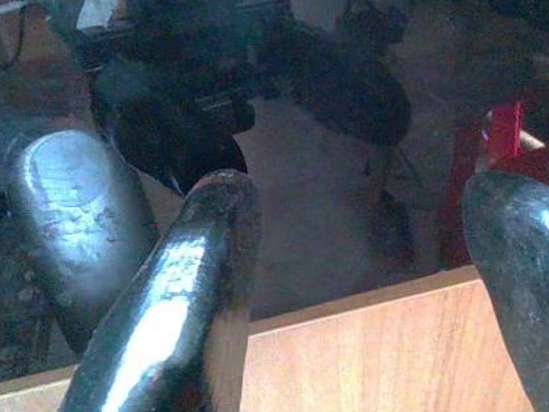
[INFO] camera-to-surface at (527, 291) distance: 7.1 centimetres
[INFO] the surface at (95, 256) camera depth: 12.7 centimetres
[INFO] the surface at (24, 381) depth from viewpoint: 14.9 centimetres
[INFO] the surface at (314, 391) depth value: 19.9 centimetres
